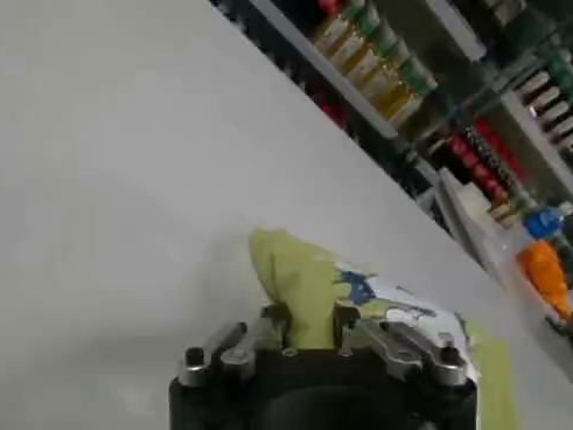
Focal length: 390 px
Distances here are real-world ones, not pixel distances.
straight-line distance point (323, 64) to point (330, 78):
4.9 centimetres
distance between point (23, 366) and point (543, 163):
203.8 centimetres
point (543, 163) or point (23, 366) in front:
Point (23, 366)
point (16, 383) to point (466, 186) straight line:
124.2 centimetres
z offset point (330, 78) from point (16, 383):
106.2 centimetres
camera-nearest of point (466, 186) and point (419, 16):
Point (466, 186)
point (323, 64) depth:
117.1 centimetres
